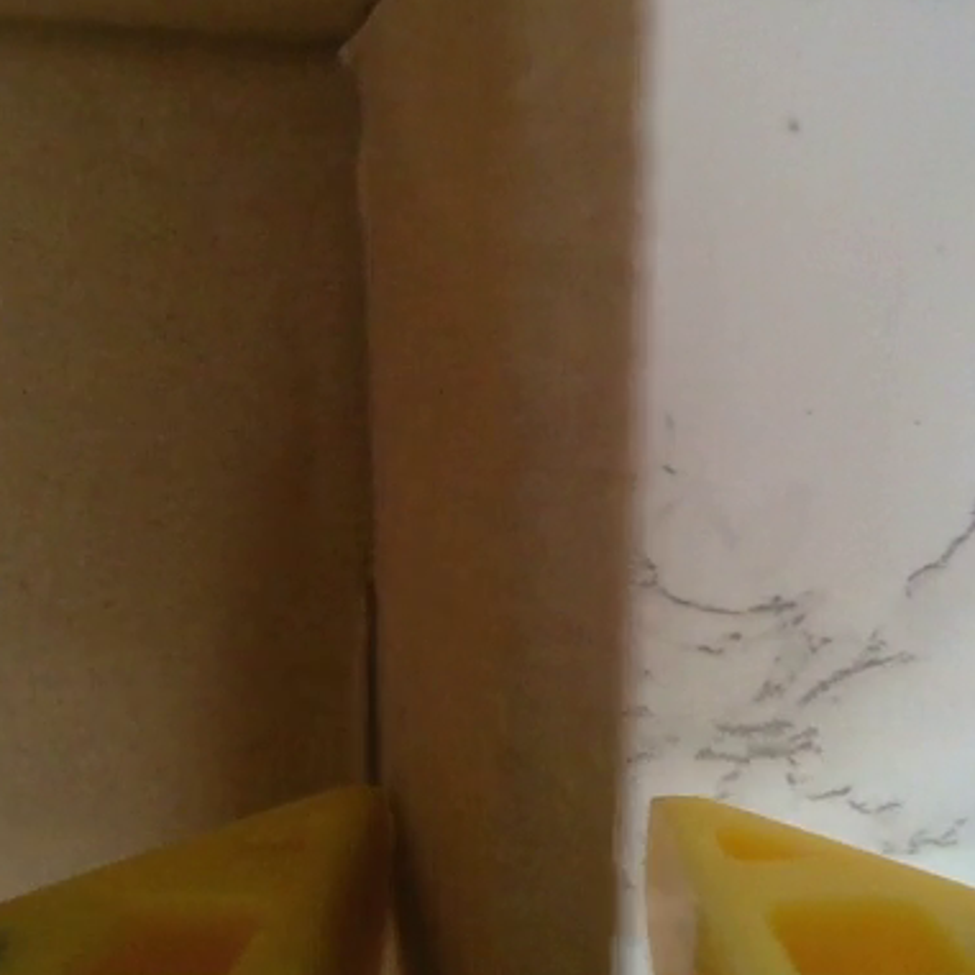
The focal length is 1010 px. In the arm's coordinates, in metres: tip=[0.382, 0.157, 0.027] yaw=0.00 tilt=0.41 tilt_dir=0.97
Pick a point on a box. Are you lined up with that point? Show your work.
Box: at (170, 188)
Spot straight below the gripper: (520, 842)
Offset right in the image ≈ -0.030 m
Offset up in the image ≈ 0.060 m
Image right, in the arm's axes = (cos(yaw), sin(yaw)) = (cos(0.00), sin(0.00)) = (1.000, 0.000)
Image up, in the arm's axes = (-sin(yaw), cos(yaw)) = (0.000, 1.000)
Move = offset right × image right + offset up × image up = -0.030 × (1.000, 0.000) + 0.060 × (0.000, 1.000) = (-0.030, 0.060) m
Goal = tip + move = (0.382, 0.157) + (-0.030, 0.060) = (0.352, 0.217) m
Distance to move = √((-0.030)² + 0.060²) = 0.067 m
Lined up (within 0.02 m)? 0.067 ≥ 0.02, so no
